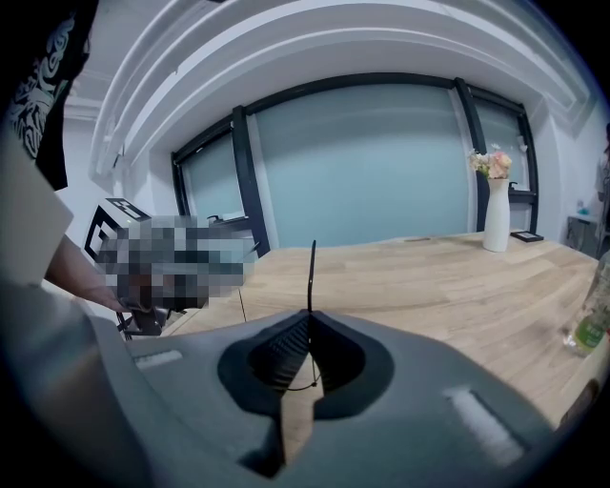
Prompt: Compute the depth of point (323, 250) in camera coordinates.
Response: It's about 0.626 meters away.

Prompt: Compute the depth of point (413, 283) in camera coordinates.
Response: It's about 0.284 meters away.

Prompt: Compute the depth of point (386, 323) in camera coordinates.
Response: It's about 0.205 meters away.

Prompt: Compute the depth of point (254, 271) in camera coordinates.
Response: It's about 0.523 meters away.

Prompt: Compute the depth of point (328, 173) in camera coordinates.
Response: It's about 0.898 meters away.

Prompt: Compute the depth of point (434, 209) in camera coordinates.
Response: It's about 0.784 meters away.

